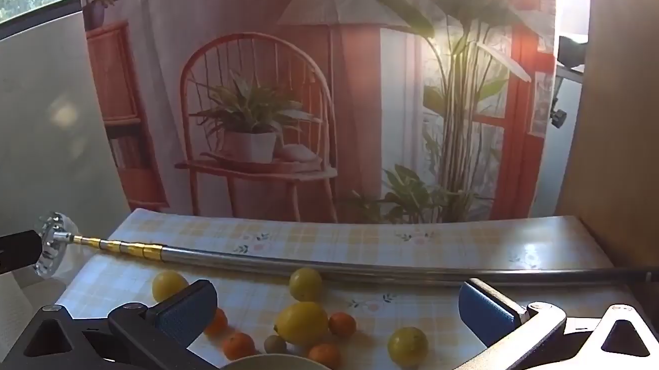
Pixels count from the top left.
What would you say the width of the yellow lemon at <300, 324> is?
6.1 cm

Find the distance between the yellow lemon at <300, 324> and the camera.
41.9 cm

